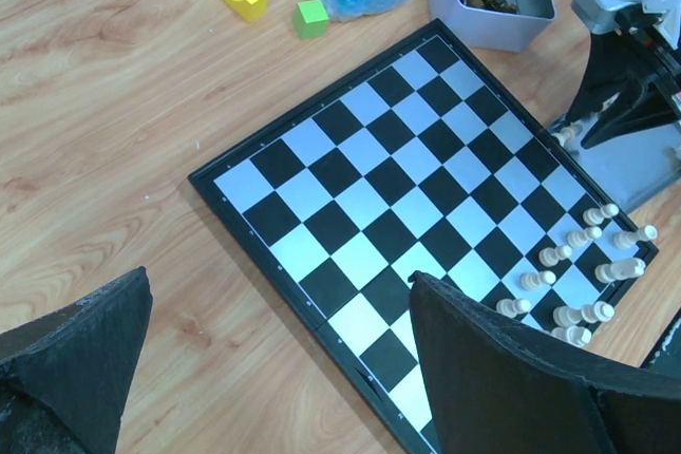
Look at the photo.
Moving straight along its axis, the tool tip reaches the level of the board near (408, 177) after 0.209 m.
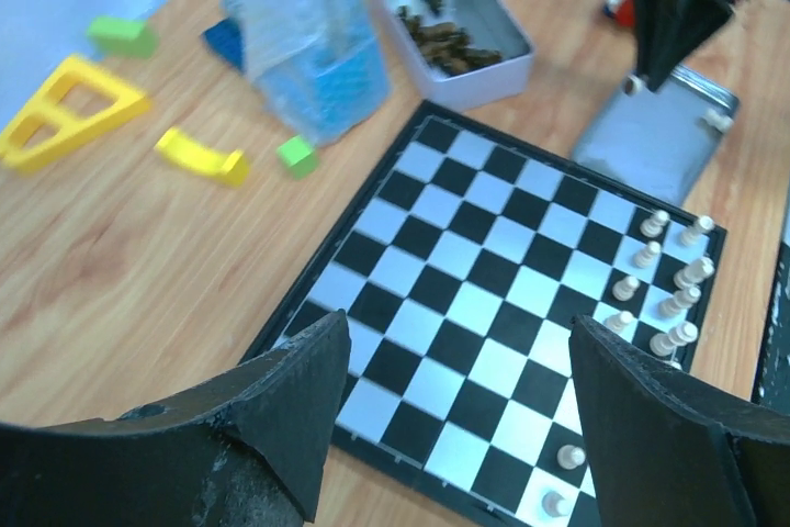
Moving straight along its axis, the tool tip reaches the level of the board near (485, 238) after 0.198 m.
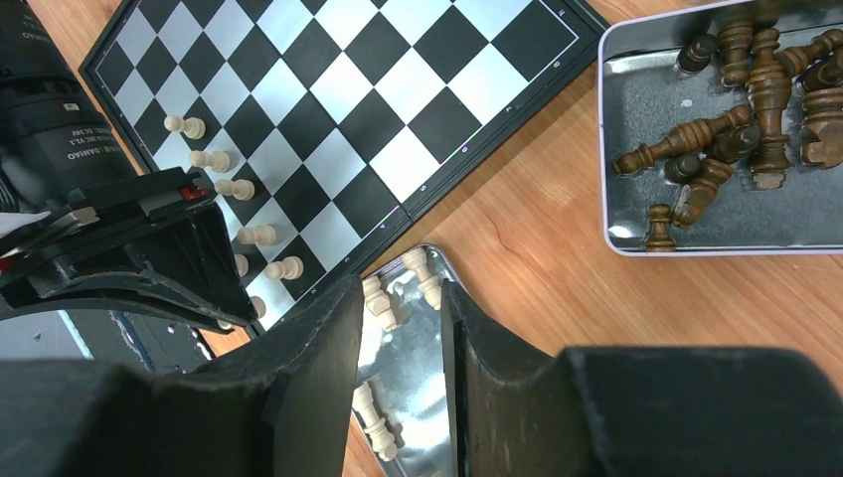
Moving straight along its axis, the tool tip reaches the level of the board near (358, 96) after 0.173 m.
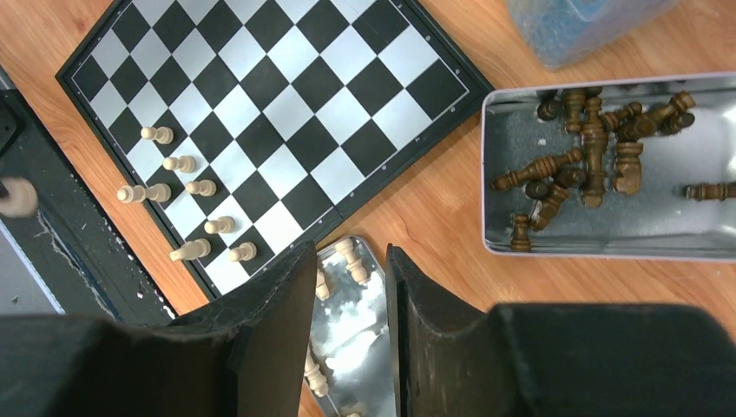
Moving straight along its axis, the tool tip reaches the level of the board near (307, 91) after 0.199 m.
